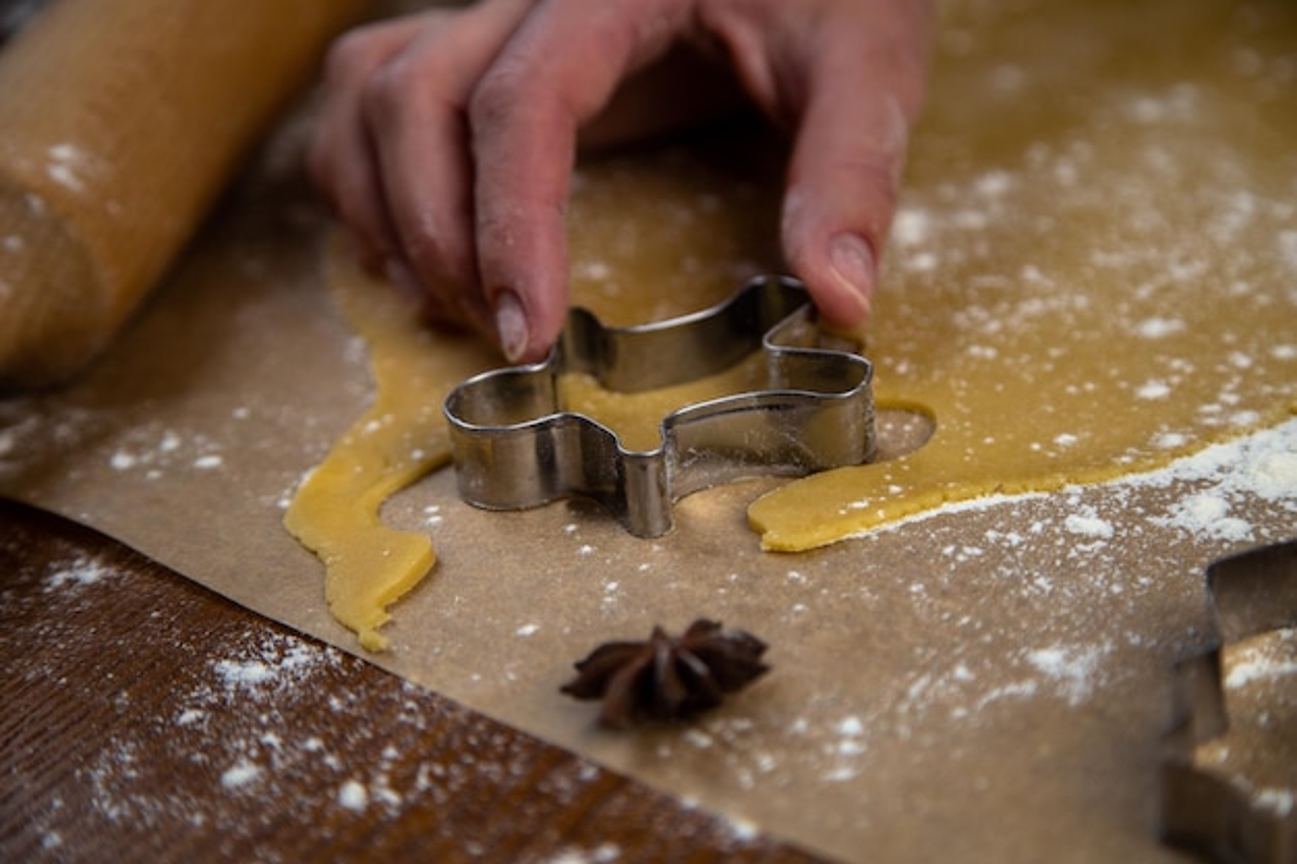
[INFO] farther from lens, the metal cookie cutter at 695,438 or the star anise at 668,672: the metal cookie cutter
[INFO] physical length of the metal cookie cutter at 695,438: 3 in
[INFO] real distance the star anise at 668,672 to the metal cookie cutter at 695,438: 2 in
